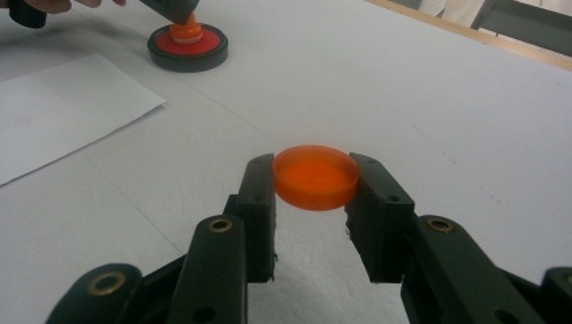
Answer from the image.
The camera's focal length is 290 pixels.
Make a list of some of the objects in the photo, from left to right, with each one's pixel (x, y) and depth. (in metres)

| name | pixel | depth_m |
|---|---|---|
| white paper sheet | [47, 115] | 0.196 |
| red and black disc | [211, 50] | 0.249 |
| gray chair | [533, 24] | 1.229 |

